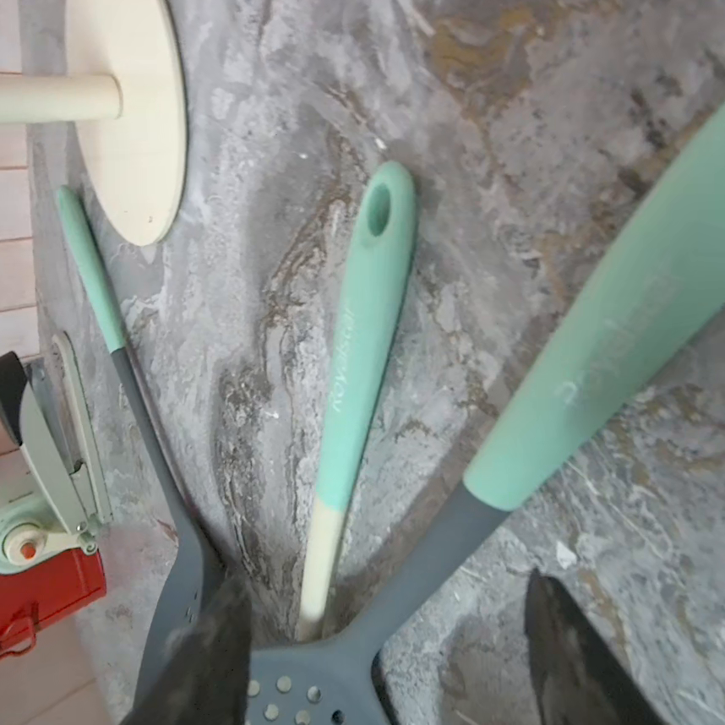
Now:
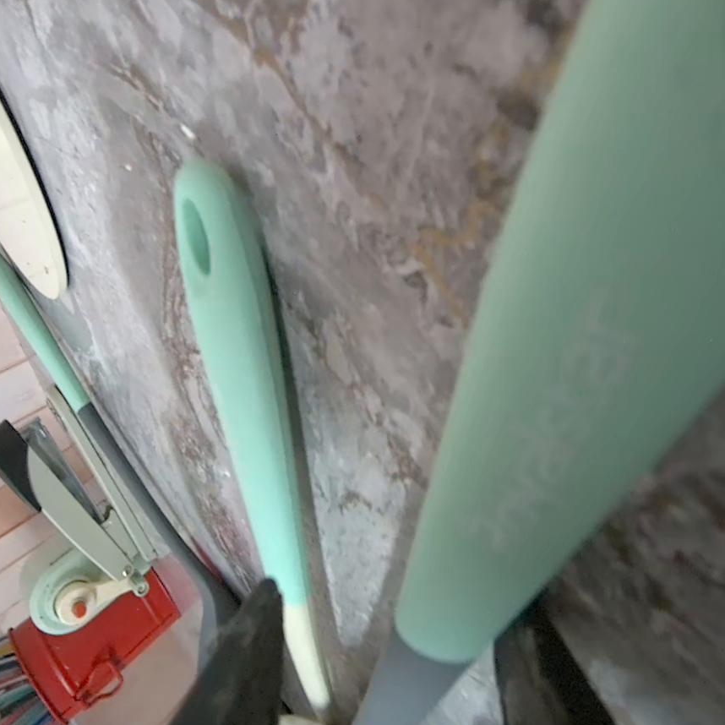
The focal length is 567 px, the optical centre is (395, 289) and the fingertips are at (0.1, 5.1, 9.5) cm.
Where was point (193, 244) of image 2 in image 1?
[371, 214]
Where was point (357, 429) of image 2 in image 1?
[441, 367]
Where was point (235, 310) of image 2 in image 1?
[385, 265]
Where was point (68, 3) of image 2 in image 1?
[308, 39]
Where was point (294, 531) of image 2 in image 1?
[352, 451]
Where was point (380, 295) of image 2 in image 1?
[501, 270]
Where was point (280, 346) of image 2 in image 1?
[401, 301]
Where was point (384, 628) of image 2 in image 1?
[400, 543]
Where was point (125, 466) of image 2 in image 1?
[142, 410]
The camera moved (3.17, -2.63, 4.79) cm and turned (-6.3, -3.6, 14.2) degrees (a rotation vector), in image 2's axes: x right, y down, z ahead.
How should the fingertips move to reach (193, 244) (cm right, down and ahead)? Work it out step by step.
In image 1: (371, 214)
Lens distortion: small
Corrected for the turn = (371, 214) rotated by (6.3, 3.6, -14.2) degrees = (380, 154)
Parallax in x = 380 - 193 = 187 px
Pixels from centre = 380 - 395 = -15 px
Depth = (focal length * move right - pixels from centre * move ahead) / parallax = (567 * 3.17 - (-15) * 4.79) / 187 = (1797.39 - (-71.85)) / 187 = 1869.24 / 187 = 10.0 cm
Right of the camera = (x - centre x) * depth / focal length = (193 - 395) * 10.0 / 567 = -3.6 cm
Down from the camera = (y - centre y) * depth / focal length = (244 - 289) * 10.0 / 567 = -0.8 cm
Offset = (right, down, depth) - fingertips = (-3.6, -0.8, 10.0) - (0.1, 5.1, 9.5) = (-3.7, -5.9, 0.5) cm
Would the fingertips close on that exact spot? no
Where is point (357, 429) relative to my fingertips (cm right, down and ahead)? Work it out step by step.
In image 1: (441, 367)
Lens distortion: small
Corrected for the turn = (441, 367) rotated by (6.3, 3.6, -14.2) degrees = (486, 287)
Parallax in y = 287 - 429 = -142 px
Pixels from centre = 287 - 289 = -2 px
Depth = (focal length * move down - pixels from centre * move ahead) / parallax = (567 * (-2.63) - (-2) * 4.79) / (-142) = (-1491.21 - (-9.58)) / (-142) = -1481.63 / (-142) = 10.4 cm
Right of the camera: about -0.7 cm
Down from the camera: about 2.4 cm
Offset = (right, down, depth) - fingertips = (-0.7, 2.4, 10.4) - (0.1, 5.1, 9.5) = (-0.8, -2.7, 0.9) cm
Would the fingertips close on that exact spot? no
